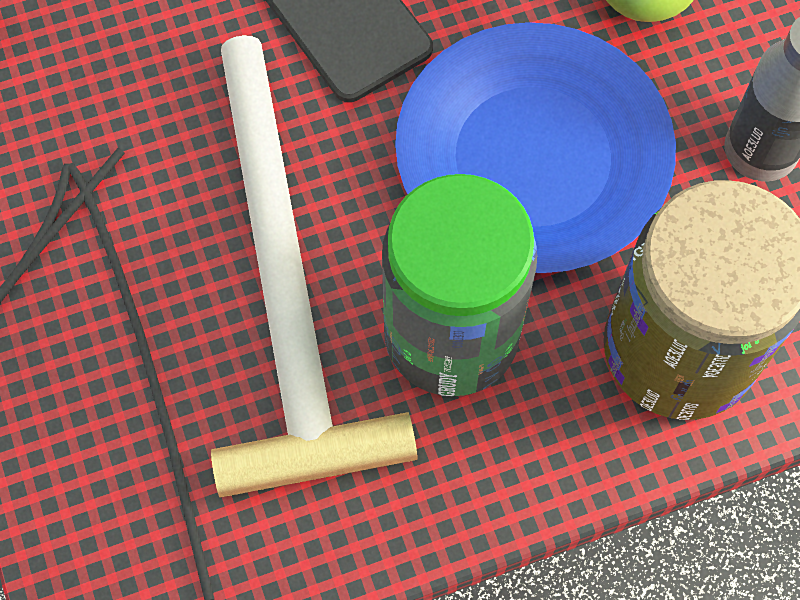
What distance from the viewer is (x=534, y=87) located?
0.89m

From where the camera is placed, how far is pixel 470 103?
88.1 centimetres

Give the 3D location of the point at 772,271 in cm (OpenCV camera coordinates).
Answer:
(18.1, -1.4, 70.0)

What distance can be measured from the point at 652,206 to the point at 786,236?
0.470ft

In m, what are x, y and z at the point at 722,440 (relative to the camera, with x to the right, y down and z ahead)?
(0.181, 0.079, 0.810)

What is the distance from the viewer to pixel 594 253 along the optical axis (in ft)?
2.73

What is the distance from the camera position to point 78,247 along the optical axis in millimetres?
853

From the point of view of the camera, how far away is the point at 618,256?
2.792ft

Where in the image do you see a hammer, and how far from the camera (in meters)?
(289, 317), 0.810 meters

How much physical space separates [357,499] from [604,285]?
19.2 centimetres

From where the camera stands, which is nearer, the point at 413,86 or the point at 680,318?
the point at 680,318

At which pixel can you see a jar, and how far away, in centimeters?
(705, 299), 69.5 centimeters

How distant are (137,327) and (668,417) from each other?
0.31m

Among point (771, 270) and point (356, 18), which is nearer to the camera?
point (771, 270)

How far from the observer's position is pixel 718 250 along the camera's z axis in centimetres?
70.4

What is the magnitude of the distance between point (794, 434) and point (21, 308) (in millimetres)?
448

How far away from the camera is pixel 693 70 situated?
89.6 cm

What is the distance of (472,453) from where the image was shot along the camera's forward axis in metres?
0.81
